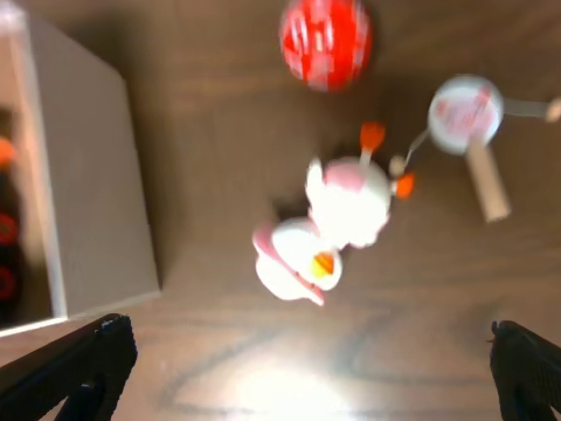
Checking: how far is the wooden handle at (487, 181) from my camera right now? about 9.9 inches
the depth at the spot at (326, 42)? about 9.1 inches
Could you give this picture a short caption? Toys on a wooden table beside a box
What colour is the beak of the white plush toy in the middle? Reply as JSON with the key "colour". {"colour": "orange"}
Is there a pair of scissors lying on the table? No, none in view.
